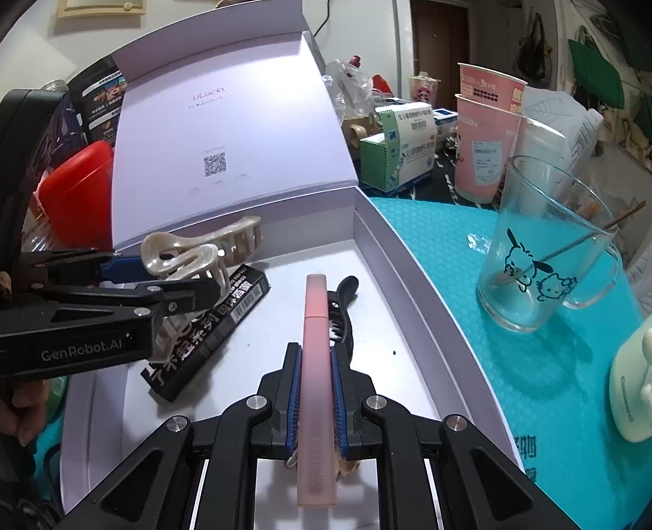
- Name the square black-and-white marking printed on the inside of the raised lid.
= A QR code
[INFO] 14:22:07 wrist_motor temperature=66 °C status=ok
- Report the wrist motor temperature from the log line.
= The wrist motor temperature is 66 °C.
- Does the spot near <343, 306> or the pink cosmetic tube near <315, 365> sit farther from the camera?
= spot near <343, 306>
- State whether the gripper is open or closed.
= Closed on an object
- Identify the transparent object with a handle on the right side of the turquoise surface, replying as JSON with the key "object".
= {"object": "glass mug"}
